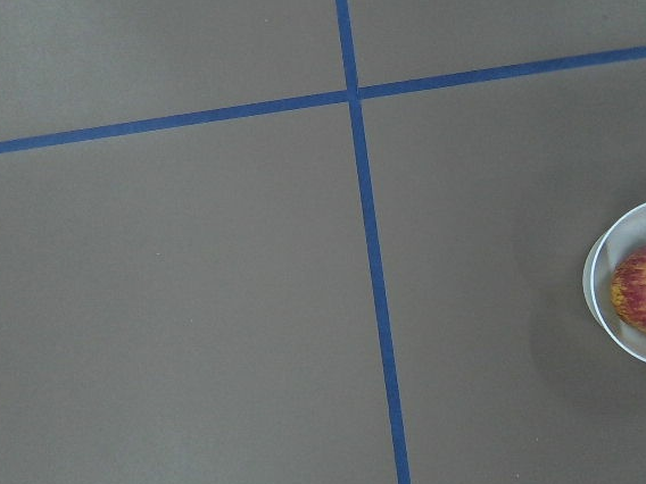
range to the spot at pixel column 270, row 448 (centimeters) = 43
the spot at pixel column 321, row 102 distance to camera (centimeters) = 44
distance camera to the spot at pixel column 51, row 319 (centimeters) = 45
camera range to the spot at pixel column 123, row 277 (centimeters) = 45
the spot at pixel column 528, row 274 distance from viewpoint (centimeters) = 42
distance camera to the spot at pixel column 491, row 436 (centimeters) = 41
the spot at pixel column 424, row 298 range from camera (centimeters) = 42
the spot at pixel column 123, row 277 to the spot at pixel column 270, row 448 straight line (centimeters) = 19
